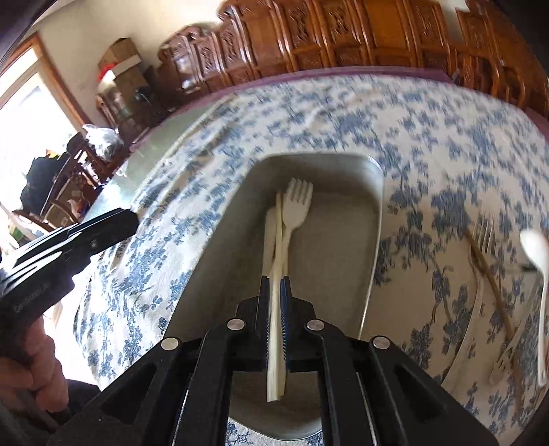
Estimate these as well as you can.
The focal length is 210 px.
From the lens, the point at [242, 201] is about 0.190 meters away.
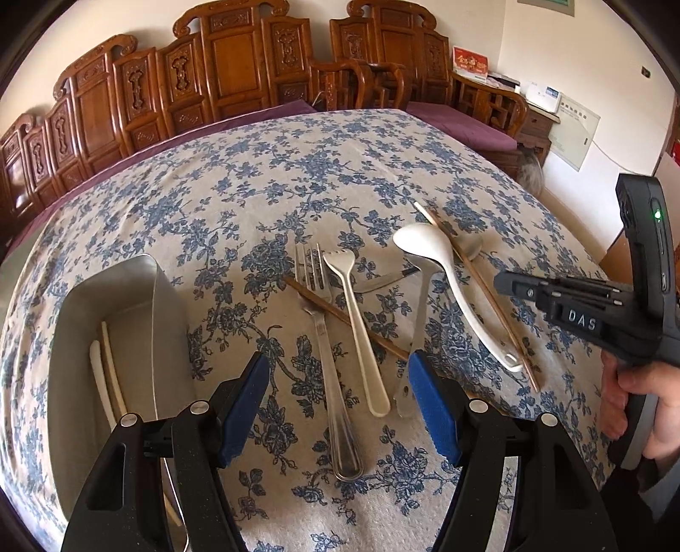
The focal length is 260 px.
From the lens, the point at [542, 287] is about 0.144 meters away.
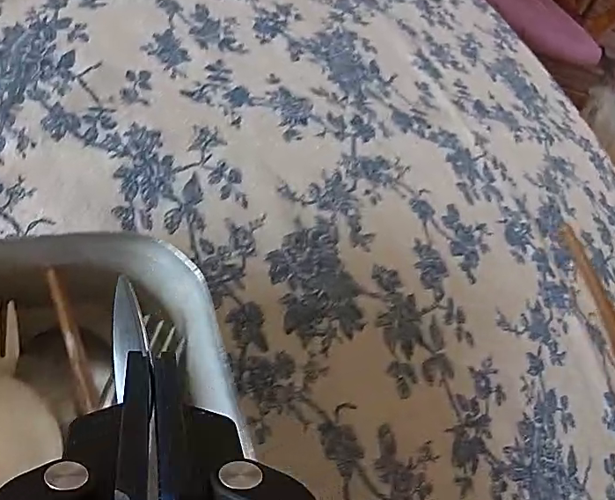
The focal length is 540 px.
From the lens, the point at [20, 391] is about 0.161 meters away.
